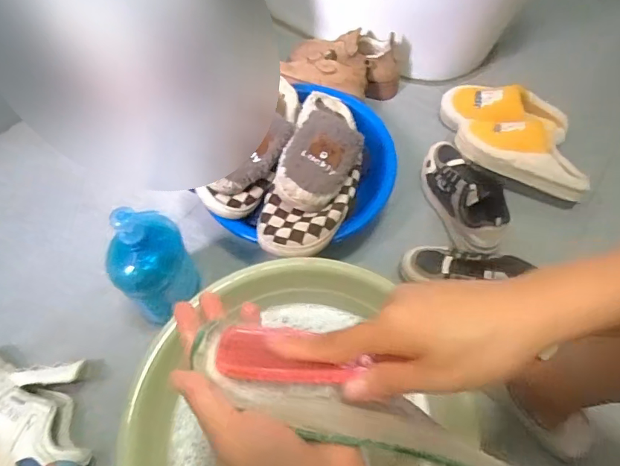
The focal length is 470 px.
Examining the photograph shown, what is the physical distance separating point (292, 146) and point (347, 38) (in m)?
0.34

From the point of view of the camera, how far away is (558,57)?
1111mm

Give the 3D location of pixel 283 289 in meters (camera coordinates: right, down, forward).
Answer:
(-0.037, 0.078, 0.663)

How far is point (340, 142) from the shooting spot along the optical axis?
710 mm

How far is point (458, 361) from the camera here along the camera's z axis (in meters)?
0.26

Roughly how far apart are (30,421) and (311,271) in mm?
418

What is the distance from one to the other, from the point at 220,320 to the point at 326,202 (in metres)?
0.41

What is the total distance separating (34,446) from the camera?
628 millimetres

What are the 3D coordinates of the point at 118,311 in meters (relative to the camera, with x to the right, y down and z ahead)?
(-0.314, 0.128, 0.798)

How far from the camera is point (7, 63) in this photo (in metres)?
0.94

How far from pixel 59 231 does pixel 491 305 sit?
2.635ft

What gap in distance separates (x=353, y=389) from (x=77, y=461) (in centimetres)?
51.7

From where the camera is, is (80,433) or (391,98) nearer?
(80,433)

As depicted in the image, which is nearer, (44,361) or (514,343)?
(514,343)

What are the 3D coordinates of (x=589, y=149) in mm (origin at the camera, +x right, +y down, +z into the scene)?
(731, -218, 1209)

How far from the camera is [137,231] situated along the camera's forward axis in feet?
2.00

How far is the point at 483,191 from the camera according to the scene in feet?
2.58

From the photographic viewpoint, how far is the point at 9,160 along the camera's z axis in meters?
0.93

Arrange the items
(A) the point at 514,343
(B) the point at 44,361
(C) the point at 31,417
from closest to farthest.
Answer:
(A) the point at 514,343
(C) the point at 31,417
(B) the point at 44,361

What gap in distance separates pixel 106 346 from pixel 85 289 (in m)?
0.10

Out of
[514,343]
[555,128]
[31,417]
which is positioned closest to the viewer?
[514,343]

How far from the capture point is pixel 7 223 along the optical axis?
0.85m
